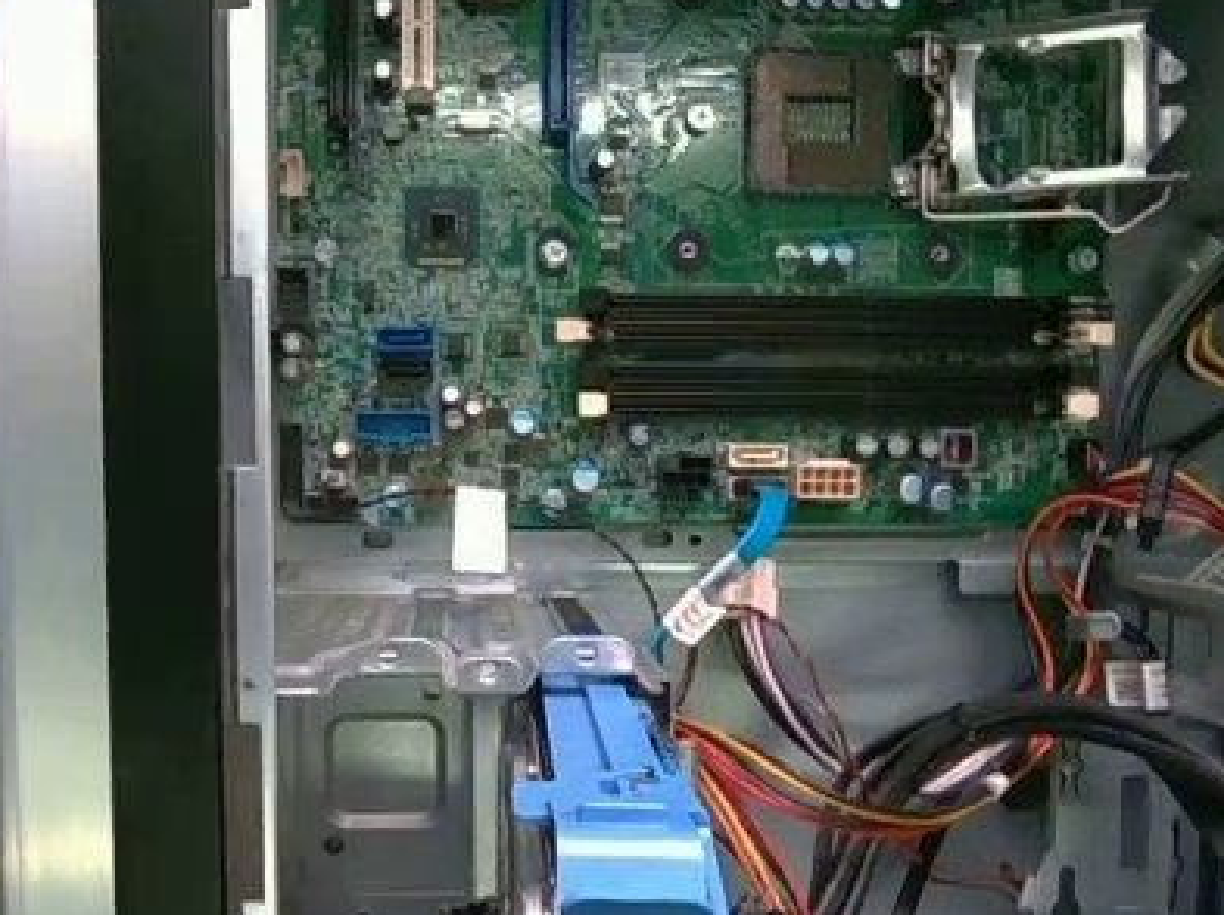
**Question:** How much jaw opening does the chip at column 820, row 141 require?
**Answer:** Around 1.6 inches.

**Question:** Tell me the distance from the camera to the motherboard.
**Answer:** Around 14.0 inches.

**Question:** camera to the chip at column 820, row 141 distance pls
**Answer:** Around 14.0 inches.

